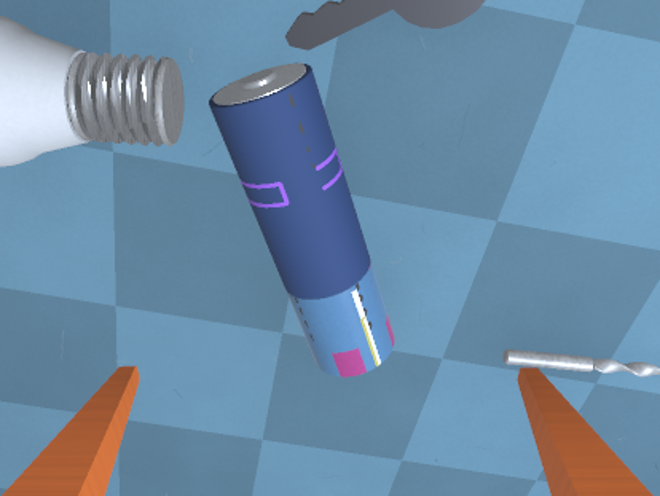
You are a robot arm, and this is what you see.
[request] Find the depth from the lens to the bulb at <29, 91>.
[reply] The distance between the lens and the bulb at <29, 91> is 0.100 metres.
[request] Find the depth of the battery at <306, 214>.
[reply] The distance between the lens and the battery at <306, 214> is 0.115 metres.
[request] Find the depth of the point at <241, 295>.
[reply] The distance between the lens and the point at <241, 295> is 0.153 metres.
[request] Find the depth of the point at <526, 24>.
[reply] The distance between the lens and the point at <526, 24> is 0.114 metres.
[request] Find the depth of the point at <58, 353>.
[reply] The distance between the lens and the point at <58, 353> is 0.166 metres.
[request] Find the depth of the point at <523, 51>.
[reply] The distance between the lens and the point at <523, 51> is 0.117 metres.
